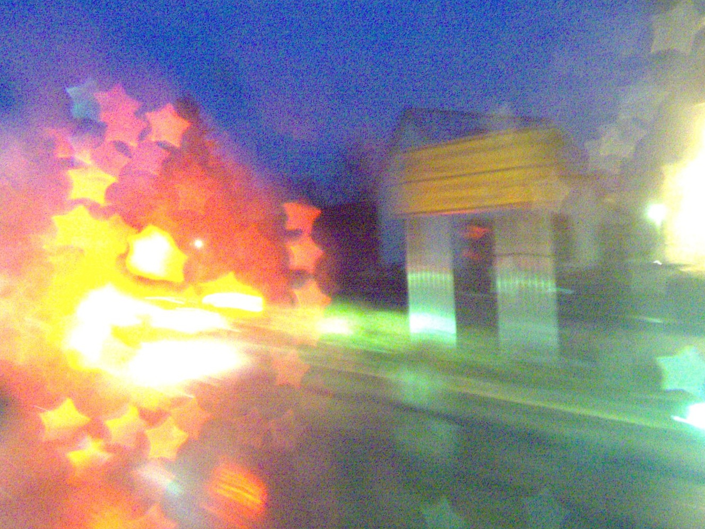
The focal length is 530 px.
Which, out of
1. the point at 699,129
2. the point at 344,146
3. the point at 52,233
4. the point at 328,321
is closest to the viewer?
the point at 328,321

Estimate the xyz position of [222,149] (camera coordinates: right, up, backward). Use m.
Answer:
(-16.31, 13.94, -64.89)

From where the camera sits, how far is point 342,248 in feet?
105

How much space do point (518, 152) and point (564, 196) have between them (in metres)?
0.72

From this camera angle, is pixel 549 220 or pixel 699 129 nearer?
pixel 549 220

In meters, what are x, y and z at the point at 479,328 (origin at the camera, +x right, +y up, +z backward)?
(1.56, -0.76, -6.64)

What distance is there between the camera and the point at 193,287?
4.89m

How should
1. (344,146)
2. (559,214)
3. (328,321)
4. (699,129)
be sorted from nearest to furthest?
(559,214) < (328,321) < (699,129) < (344,146)

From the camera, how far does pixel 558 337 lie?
6659 mm

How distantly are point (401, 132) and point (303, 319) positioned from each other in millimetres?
3189

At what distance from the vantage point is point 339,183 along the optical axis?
4801 centimetres

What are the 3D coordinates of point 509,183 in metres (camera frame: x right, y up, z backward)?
(1.84, 0.93, -6.27)

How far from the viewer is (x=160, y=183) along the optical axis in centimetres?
6340

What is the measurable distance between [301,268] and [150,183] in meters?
31.6

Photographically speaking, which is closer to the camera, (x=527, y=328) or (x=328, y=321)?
(x=527, y=328)

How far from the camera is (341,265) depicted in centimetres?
3203

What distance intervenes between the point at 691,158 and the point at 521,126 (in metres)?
11.1

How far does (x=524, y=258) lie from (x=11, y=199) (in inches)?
2653

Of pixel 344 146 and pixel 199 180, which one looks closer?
pixel 344 146

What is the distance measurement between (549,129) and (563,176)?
1.78 feet

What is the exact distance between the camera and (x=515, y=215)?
6336 mm

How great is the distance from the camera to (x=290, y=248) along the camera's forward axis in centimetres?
3885

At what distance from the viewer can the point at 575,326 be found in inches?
238
